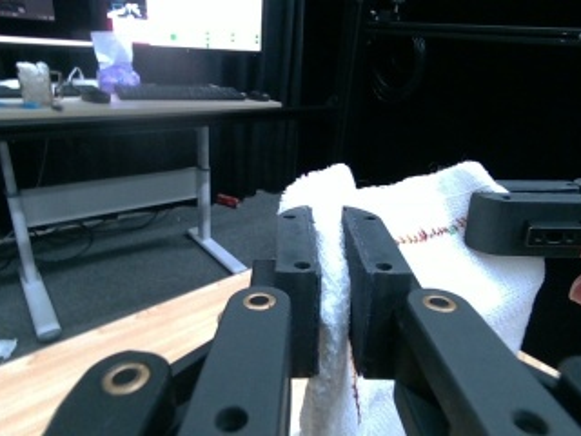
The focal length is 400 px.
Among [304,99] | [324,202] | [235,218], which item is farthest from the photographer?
[235,218]

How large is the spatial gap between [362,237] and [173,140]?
207.7 centimetres

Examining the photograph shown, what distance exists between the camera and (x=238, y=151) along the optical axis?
2.40 m

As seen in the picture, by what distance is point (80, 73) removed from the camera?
1.42 metres

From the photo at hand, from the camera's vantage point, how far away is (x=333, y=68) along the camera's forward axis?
4.884 ft

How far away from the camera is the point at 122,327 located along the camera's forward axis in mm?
476

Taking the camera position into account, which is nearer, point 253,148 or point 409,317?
point 409,317

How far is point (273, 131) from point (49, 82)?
1.56 m

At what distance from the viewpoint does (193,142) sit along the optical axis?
2116 millimetres

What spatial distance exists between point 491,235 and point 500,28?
1124 mm

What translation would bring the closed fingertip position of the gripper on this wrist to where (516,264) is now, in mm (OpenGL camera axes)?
(82, -17, -47)

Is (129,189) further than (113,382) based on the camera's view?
Yes

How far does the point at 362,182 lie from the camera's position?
162.5 cm

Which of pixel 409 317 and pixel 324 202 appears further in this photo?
pixel 324 202

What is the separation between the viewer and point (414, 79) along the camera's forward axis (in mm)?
1353

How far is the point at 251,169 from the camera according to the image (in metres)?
2.51

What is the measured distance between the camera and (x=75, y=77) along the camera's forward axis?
4.673ft

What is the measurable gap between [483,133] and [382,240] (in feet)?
4.23

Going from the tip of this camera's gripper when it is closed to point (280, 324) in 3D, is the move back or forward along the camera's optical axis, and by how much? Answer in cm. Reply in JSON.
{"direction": "back", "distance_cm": 4.7}

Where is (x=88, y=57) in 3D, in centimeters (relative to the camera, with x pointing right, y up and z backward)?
(-73.9, 58.6, -142.3)

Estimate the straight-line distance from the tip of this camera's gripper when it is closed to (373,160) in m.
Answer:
1.51

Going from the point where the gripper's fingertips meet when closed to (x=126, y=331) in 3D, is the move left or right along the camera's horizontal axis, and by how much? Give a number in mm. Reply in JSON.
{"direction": "left", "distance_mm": 207}

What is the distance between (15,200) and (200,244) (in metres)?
0.78

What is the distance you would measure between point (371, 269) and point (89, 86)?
153.0 centimetres

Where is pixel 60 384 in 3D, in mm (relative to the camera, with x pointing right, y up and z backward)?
(-234, -169, -397)

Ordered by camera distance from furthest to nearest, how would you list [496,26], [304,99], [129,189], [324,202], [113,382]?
[129,189] → [304,99] → [496,26] → [324,202] → [113,382]

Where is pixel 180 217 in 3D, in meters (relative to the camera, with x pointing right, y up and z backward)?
(-0.618, 0.005, -2.211)
